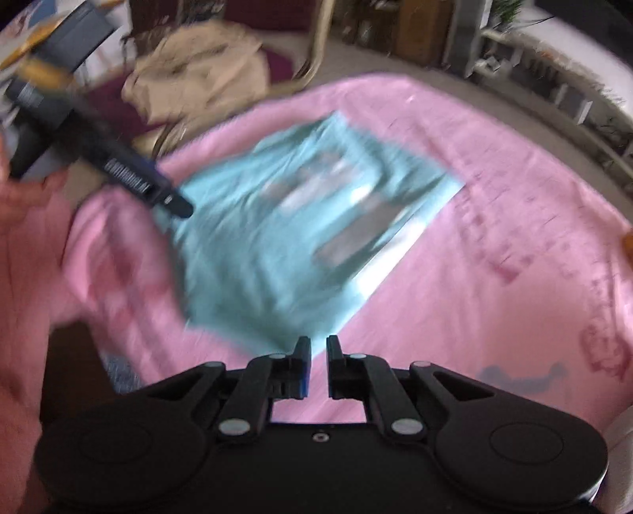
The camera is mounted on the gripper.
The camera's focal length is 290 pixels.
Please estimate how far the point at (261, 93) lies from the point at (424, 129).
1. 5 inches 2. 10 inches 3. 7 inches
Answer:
2
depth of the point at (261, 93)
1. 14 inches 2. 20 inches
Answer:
1
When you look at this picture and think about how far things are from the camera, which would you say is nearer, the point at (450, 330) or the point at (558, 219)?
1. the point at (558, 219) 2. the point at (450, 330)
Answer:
2
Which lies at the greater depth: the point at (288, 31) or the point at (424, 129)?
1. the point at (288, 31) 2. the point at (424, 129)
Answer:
1
